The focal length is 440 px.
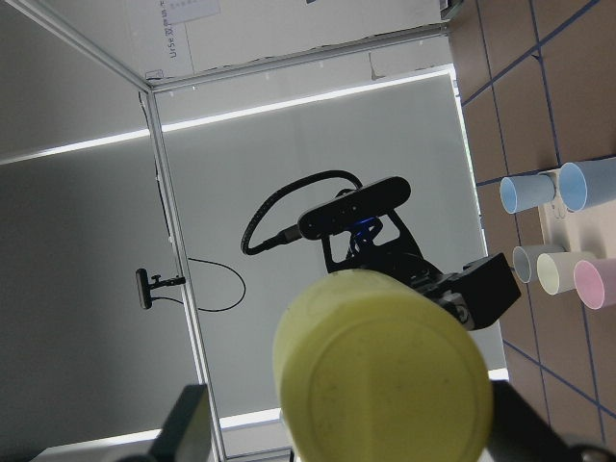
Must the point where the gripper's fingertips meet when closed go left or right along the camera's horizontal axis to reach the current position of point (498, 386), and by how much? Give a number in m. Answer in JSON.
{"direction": "right", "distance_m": 0.047}

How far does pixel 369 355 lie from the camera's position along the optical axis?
0.474 feet

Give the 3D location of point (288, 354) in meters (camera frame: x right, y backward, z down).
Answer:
(-0.008, -0.149, 0.042)

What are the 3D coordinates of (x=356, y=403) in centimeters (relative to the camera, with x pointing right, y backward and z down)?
(1.4, -14.3, 5.6)

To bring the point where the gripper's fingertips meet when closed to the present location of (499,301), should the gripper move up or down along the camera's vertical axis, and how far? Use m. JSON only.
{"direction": "up", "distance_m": 0.021}

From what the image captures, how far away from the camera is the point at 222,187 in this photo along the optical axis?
7.813 feet

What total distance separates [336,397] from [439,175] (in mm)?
2296

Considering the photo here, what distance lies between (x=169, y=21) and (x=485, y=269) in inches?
101.79

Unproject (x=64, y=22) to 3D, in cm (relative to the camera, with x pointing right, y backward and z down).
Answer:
(-47.5, -84.3, -39.2)

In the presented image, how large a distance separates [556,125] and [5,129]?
2.660 m

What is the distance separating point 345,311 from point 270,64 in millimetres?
1301

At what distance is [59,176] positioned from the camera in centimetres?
239.4

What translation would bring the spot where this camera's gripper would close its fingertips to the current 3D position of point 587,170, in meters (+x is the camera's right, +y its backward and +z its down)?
(0.394, -0.495, -0.145)

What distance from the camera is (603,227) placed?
75.9cm

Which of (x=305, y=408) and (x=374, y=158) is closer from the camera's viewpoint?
(x=305, y=408)

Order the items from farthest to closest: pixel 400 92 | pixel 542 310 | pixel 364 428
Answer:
1. pixel 400 92
2. pixel 542 310
3. pixel 364 428

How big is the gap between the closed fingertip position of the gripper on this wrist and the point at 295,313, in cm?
3.5

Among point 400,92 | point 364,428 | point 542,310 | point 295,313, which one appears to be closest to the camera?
point 364,428

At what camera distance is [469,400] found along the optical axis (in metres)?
0.138

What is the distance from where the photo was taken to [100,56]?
100.5 cm

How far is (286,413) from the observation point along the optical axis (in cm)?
14.5

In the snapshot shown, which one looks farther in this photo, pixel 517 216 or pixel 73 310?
pixel 73 310

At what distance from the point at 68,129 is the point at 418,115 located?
1855mm

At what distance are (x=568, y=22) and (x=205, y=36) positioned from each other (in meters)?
2.043

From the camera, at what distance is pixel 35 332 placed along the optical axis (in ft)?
8.030

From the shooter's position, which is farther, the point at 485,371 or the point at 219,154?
the point at 219,154

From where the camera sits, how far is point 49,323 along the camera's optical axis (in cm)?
243.9
